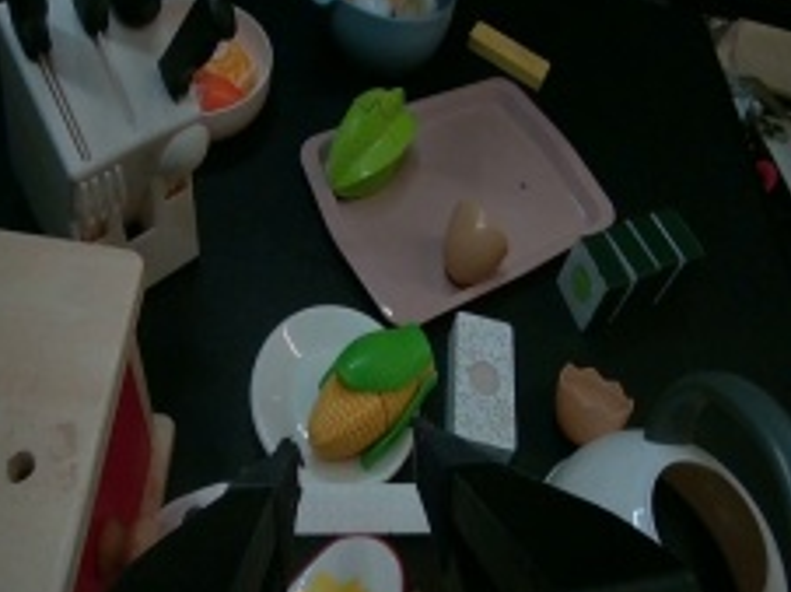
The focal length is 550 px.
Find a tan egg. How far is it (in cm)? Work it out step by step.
Pixel: (474, 246)
Edges: (446, 243), (505, 243)
Span in pixels = 505 − 446 = 59 px
Actual span ≈ 4.1 cm
Distance from the camera = focal length × actual span ÷ span in pixels = 550 × 4.1 ÷ 59 = 38.2 cm
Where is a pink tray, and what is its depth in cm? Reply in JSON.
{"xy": [488, 145], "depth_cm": 47.5}
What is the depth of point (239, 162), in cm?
43.1
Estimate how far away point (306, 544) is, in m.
0.288
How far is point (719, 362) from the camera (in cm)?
40.7
